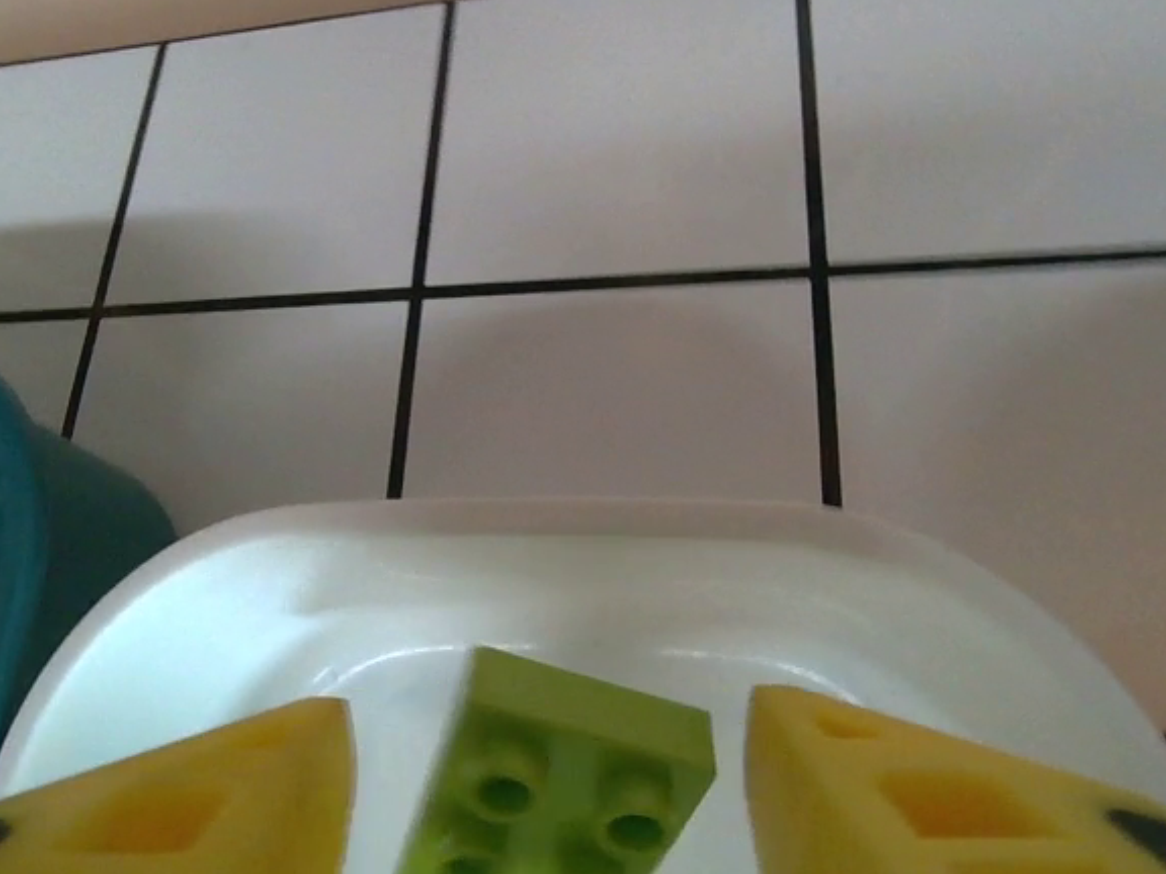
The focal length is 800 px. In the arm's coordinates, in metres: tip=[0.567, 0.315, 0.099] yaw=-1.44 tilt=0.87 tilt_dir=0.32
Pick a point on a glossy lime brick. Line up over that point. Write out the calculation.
Glossy lime brick: pixel (571, 777)
Spot straight below the gripper: (545, 736)
Gap right in the image ≈ 0.003 m
Gap up in the image ≈ -0.004 m
Image right, in the arm's axes = (cos(yaw), sin(yaw)) = (cos(-1.44), sin(-1.44)) = (0.130, -0.991)
Image up, in the arm's axes = (-sin(yaw), cos(yaw)) = (0.991, 0.130)
Move = gap right · image right + gap up · image up = 0.003 · (0.130, -0.991) + (-0.004) · (0.991, 0.130) = (-0.004, -0.003) m
Goal = tip + move = (0.567, 0.315) + (-0.004, -0.003) = (0.563, 0.312) m
Length of the move = √((-0.004)² + (-0.003)²) = 0.005 m
Lined up to begin with (within 0.02 m)? 0.005 < 0.02, so yes
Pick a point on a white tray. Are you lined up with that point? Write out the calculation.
White tray: pixel (693, 603)
Spot straight below the gripper: (545, 736)
Gap right in the image ≈ 0.017 m
Gap up in the image ≈ 0.021 m
Image right, in the arm's axes = (cos(yaw), sin(yaw)) = (cos(-1.44), sin(-1.44)) = (0.130, -0.991)
Image up, in the arm's axes = (-sin(yaw), cos(yaw)) = (0.991, 0.130)
Move = gap right · image right + gap up · image up = 0.017 · (0.130, -0.991) + 0.021 · (0.991, 0.130) = (0.023, -0.014) m
Goal = tip + move = (0.567, 0.315) + (0.023, -0.014) = (0.590, 0.301) m
Length of the move = √(0.023² + (-0.014)²) = 0.027 m
Lined up (within 0.02 m)? 0.027 ≥ 0.02, so no
